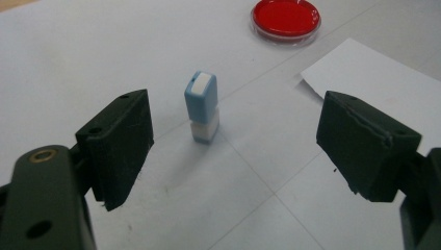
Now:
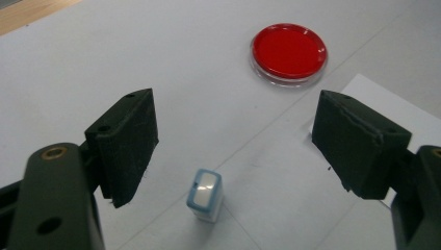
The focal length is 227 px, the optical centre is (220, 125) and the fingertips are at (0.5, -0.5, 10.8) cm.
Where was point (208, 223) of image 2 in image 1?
[204, 144]
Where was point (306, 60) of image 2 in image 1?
[301, 23]
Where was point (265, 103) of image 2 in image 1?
[262, 57]
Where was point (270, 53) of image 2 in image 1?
[269, 18]
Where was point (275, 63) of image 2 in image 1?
[273, 24]
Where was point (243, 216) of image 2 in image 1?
[237, 141]
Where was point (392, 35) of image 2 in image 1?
[382, 11]
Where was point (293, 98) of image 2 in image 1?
[289, 54]
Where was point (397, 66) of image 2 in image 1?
[386, 33]
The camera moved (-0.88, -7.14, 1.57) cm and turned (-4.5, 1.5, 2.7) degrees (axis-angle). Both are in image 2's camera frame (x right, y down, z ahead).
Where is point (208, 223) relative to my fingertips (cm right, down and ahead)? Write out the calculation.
Same point in image 1: (204, 144)
Lens distortion: small
Corrected for the turn = (204, 144) rotated by (4.5, -1.5, -2.7) degrees = (199, 127)
Parallax in y = 127 - 223 = -96 px
Pixels from centre = 127 - 125 = 2 px
Depth = (focal length * move down - pixels from centre * move ahead) / parallax = (227 * (-7.14) - 2 * 1.57) / (-96) = (-1620.78 - 3.14) / (-96) = -1623.92 / (-96) = 16.9 cm
Right of the camera = (x - centre x) * depth / focal length = (208 - 220) * 16.9 / 227 = -0.9 cm
Down from the camera = (y - centre y) * depth / focal length = (223 - 125) * 16.9 / 227 = 7.3 cm
Offset = (right, down, depth) - fingertips = (-0.9, 7.3, 16.9) - (0.5, -0.5, 10.8) = (-1.4, 7.8, 6.1) cm
Between the fingers? no
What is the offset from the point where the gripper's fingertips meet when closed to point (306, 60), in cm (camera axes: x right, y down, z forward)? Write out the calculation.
Same point in image 1: (301, 23)
Lens distortion: small
Corrected for the turn = (301, 23) rotated by (4.5, -1.5, -2.7) degrees = (292, -2)
Parallax in y = -2 - 60 = -62 px
Pixels from centre = -2 - 125 = -127 px
Depth = (focal length * move down - pixels from centre * move ahead) / parallax = (227 * (-7.14) - (-127) * 1.57) / (-62) = (-1620.78 - (-199.39)) / (-62) = -1421.39 / (-62) = 22.9 cm
Right of the camera = (x - centre x) * depth / focal length = (306 - 220) * 22.9 / 227 = 8.7 cm
Down from the camera = (y - centre y) * depth / focal length = (60 - 125) * 22.9 / 227 = -6.6 cm
Offset = (right, down, depth) - fingertips = (8.7, -6.6, 22.9) - (0.5, -0.5, 10.8) = (8.2, -6.1, 12.1) cm
Between the fingers? no
